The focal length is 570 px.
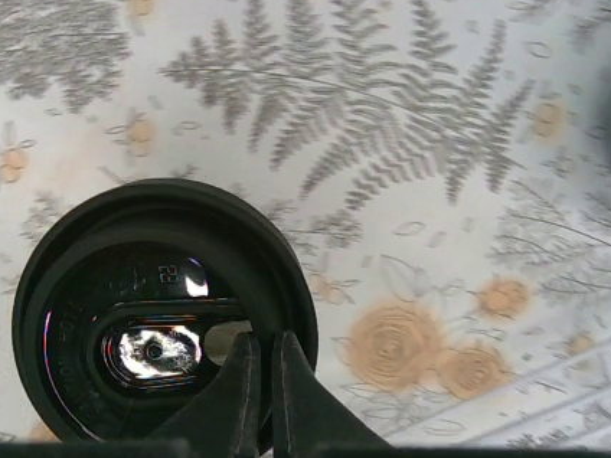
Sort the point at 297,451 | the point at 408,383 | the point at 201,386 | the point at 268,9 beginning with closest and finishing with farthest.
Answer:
1. the point at 297,451
2. the point at 201,386
3. the point at 268,9
4. the point at 408,383

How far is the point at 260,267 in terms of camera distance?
0.148 meters

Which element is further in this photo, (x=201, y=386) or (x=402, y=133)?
(x=402, y=133)

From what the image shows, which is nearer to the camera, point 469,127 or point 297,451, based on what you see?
point 297,451

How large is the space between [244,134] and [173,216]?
0.380 ft

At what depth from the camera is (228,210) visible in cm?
14.9

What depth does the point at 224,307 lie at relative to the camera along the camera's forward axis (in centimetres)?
14.4

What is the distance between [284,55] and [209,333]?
0.147 meters

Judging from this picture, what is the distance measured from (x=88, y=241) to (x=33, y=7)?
15.8cm

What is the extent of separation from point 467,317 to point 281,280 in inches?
5.77

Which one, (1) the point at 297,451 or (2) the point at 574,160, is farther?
(2) the point at 574,160

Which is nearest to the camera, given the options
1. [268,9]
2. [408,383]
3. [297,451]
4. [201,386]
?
[297,451]

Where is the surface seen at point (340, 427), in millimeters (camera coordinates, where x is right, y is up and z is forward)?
(5, -30, 84)

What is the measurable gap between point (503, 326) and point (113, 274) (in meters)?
0.192

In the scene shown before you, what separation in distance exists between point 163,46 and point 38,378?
6.26 inches

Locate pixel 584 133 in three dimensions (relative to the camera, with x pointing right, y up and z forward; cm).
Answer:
(12.1, 4.1, 25.6)

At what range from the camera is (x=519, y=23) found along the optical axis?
250mm

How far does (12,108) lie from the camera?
0.833 ft

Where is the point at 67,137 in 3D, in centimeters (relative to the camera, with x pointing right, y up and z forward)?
(-10.9, 4.2, 25.6)

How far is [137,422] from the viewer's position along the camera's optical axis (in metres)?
0.150

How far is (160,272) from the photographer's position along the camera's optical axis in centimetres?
14.7

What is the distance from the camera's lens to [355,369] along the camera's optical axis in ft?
0.892

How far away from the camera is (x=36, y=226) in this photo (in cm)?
26.1
